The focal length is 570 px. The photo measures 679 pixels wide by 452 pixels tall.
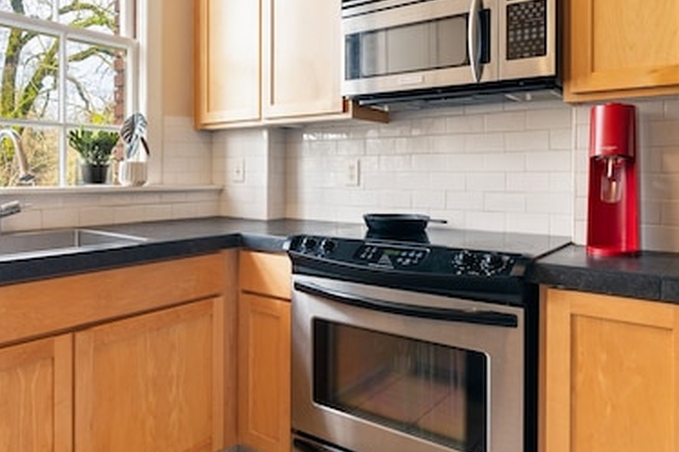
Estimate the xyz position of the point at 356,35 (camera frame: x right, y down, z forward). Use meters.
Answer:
(0.06, -0.71, 2.06)

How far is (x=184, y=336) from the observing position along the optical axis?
199cm

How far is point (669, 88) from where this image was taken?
1.63 m

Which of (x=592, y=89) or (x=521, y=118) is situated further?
(x=521, y=118)

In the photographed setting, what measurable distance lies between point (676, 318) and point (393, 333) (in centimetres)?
72

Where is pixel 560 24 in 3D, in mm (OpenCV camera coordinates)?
(664, -615, 1719)

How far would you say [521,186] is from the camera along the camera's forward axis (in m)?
2.14

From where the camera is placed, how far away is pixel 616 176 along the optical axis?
175cm

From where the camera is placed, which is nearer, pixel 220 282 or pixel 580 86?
pixel 580 86

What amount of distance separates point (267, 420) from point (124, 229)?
93 cm

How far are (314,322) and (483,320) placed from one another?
589 mm

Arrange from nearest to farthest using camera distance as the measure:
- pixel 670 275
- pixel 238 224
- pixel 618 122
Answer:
pixel 670 275 < pixel 618 122 < pixel 238 224

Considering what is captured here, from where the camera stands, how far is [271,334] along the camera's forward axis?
2.11 meters

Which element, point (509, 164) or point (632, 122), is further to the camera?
point (509, 164)

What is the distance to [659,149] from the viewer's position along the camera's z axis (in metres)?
1.82

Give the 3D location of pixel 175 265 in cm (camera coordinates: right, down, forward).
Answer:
(-57, 13, 193)

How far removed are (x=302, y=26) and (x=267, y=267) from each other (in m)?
0.99

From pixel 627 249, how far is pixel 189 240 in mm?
1383

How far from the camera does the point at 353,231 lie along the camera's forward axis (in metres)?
2.19

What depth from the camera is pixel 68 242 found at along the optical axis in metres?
2.16

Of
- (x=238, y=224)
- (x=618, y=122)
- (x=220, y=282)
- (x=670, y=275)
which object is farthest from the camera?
(x=238, y=224)

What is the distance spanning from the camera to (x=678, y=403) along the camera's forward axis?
4.65 ft

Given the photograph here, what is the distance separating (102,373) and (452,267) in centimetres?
110
